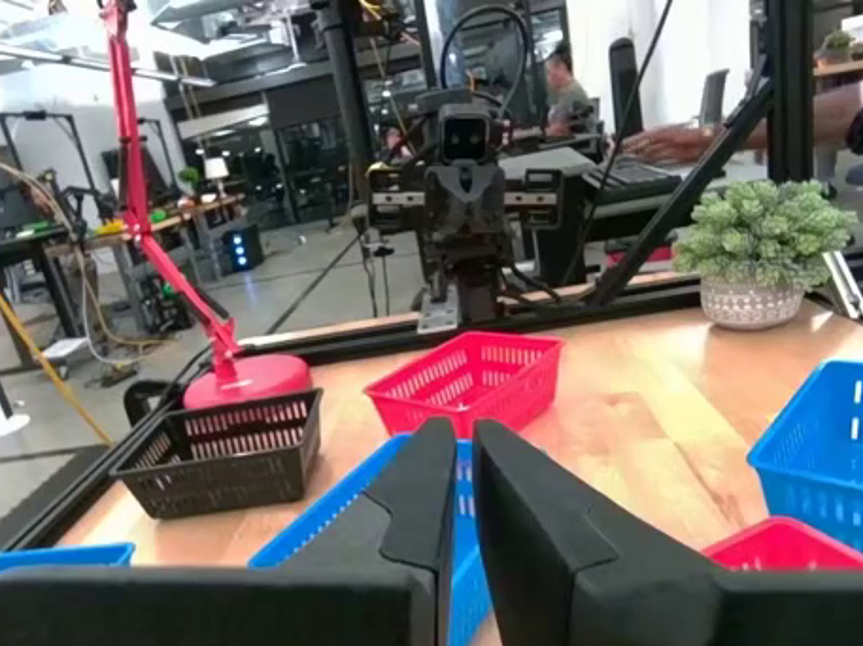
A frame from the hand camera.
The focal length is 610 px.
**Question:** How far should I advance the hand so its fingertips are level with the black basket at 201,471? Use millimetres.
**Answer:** Approx. 306 mm

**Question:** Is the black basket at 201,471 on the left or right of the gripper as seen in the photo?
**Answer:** Left

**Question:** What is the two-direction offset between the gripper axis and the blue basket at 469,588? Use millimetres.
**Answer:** 24 mm to the right and 165 mm down

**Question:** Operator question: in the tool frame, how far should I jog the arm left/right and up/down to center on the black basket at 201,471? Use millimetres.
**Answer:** 163 mm to the left and 192 mm down

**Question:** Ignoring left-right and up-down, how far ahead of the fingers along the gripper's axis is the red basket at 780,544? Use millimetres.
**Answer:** Approx. 124 mm

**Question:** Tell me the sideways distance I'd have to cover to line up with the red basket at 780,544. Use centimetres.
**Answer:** 15.6 cm to the right

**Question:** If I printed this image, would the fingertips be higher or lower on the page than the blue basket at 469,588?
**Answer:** Higher

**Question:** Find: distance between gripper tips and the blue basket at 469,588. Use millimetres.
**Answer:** Approx. 226 mm

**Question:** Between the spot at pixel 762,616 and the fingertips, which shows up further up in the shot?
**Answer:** The fingertips

